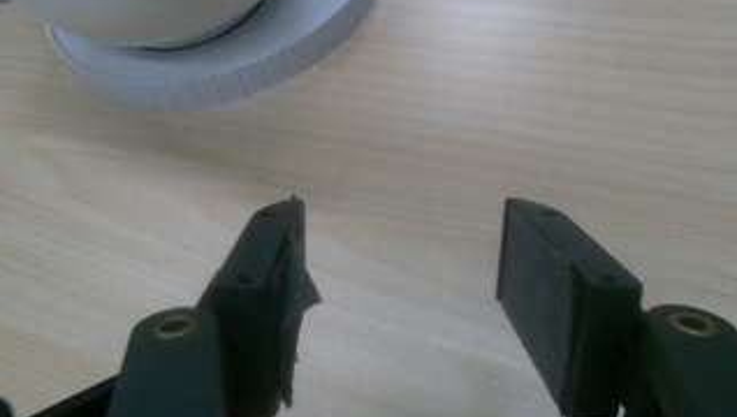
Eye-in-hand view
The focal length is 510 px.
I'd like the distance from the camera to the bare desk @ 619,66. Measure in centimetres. 19.6
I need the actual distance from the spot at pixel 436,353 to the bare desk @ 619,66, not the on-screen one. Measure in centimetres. 13.3
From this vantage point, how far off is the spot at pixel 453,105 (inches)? 7.7
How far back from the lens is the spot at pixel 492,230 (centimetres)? 16.7
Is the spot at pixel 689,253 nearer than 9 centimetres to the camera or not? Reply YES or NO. NO
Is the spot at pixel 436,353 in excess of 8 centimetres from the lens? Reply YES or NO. YES
